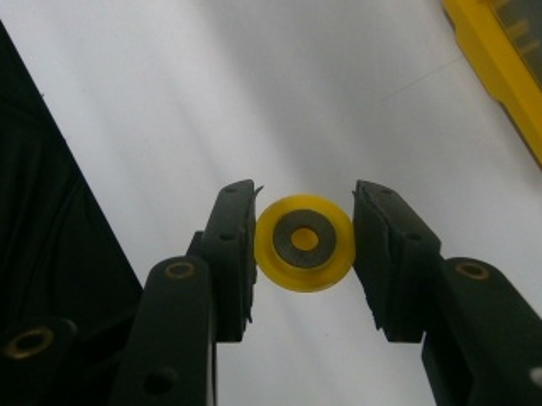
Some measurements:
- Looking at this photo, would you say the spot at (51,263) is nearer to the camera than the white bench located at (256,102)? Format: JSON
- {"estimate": false}
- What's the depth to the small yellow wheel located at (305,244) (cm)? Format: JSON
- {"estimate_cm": 9.0}
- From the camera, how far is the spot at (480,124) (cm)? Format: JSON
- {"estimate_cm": 25.9}
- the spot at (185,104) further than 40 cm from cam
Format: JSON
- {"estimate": false}
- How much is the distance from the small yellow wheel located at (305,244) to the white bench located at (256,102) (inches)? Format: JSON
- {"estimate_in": 7.6}
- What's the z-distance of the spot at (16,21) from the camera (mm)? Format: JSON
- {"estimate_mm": 269}
